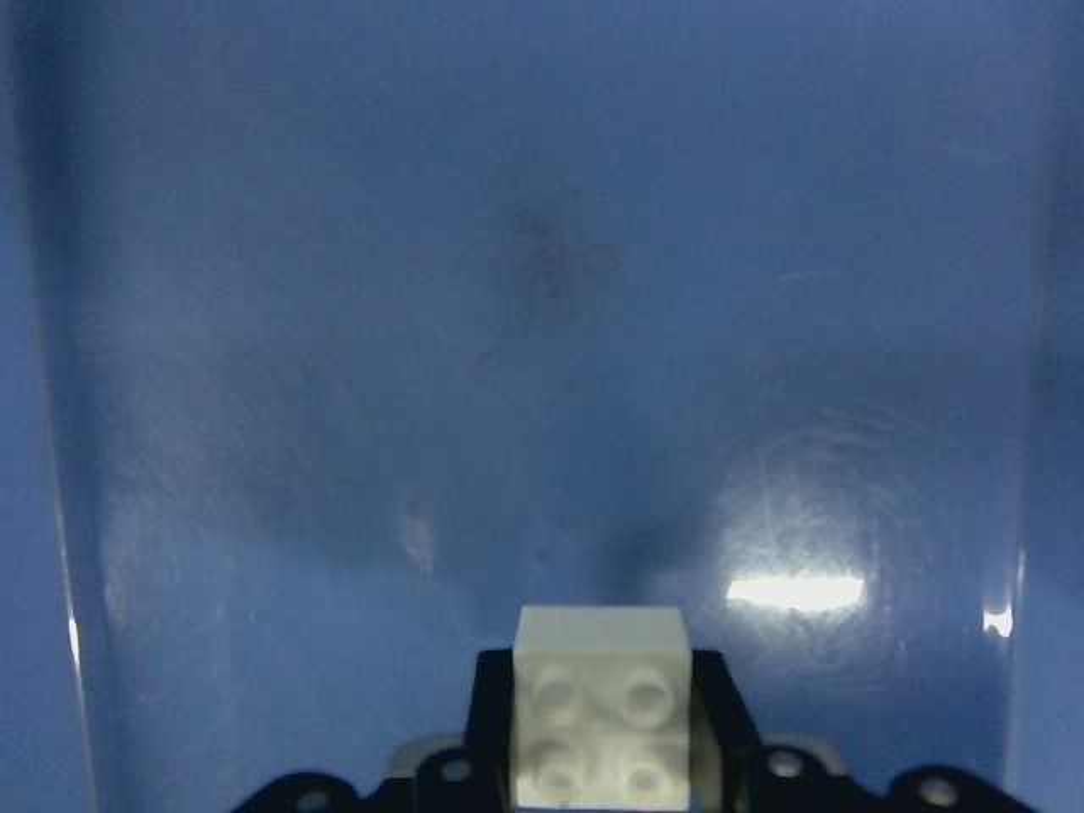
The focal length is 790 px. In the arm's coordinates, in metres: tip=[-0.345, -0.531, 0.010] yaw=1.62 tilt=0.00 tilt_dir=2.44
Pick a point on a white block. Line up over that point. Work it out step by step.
White block: pixel (602, 705)
Spot straight below the gripper: (607, 691)
Offset right in the picture ~ -0.003 m
Offset up in the picture ~ 0.007 m
Picture right, in the arm's axes = (cos(yaw), sin(yaw)) = (cos(1.62), sin(1.62)) = (-0.049, 0.999)
Picture up, in the arm's axes = (-sin(yaw), cos(yaw)) = (-0.999, -0.049)
Move = offset right * picture right + offset up * picture up = -0.003 * (-0.049, 0.999) + 0.007 * (-0.999, -0.049) = (-0.007, -0.003) m
New position = tip + move = (-0.345, -0.531) + (-0.007, -0.003) = (-0.352, -0.534) m
Length of the move = sqrt((-0.007)**2 + (-0.003)**2) = 0.008 m
Already lined up (within 0.02 m)? 0.008 < 0.02, so yes
